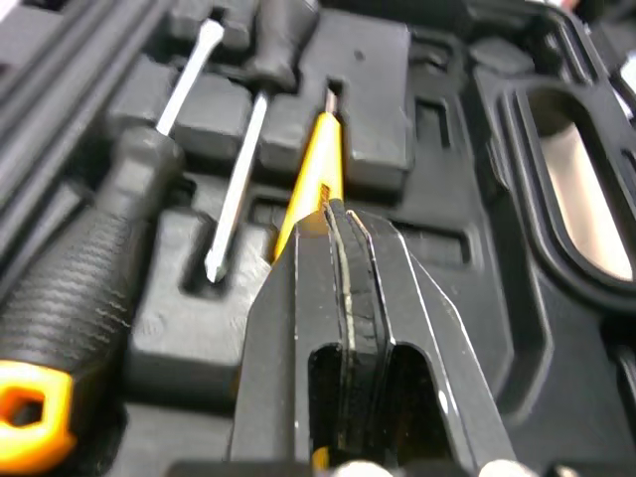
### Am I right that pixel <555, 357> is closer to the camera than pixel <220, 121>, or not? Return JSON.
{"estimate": true}

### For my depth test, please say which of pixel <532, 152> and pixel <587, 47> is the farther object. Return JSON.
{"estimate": "pixel <587, 47>"}

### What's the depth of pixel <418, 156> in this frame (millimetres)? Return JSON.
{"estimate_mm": 147}

